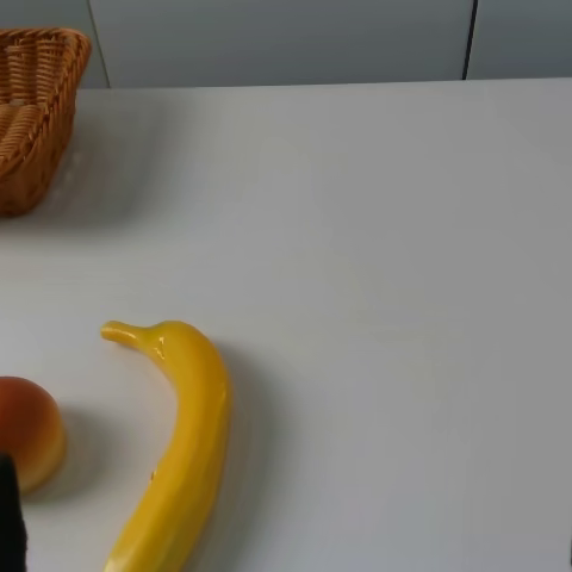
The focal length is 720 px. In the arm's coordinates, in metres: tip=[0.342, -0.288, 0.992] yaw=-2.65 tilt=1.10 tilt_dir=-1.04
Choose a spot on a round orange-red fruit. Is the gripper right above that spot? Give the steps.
Round orange-red fruit: pixel (4, 430)
Going straight down, the gripper lands: below the picture
Error right in the picture: about -0.152 m
Error up in the picture: about 0.136 m
Picture right, in the arm's axes = (cos(yaw), sin(yaw)) = (cos(-2.65), sin(-2.65)) = (-0.882, -0.472)
Picture up, in the arm's axes = (-sin(yaw), cos(yaw)) = (0.472, -0.882)
Move = error right * picture right + error up * picture up = -0.152 * (-0.882, -0.472) + 0.136 * (0.472, -0.882) = (0.198, -0.048) m
New position = tip + move = (0.342, -0.288) + (0.198, -0.048) = (0.540, -0.336) m
Length of the move = sqrt(0.198^2 + (-0.048)^2) = 0.204 m
Lined up (within 0.02 m)? 0.204 >= 0.02, so no
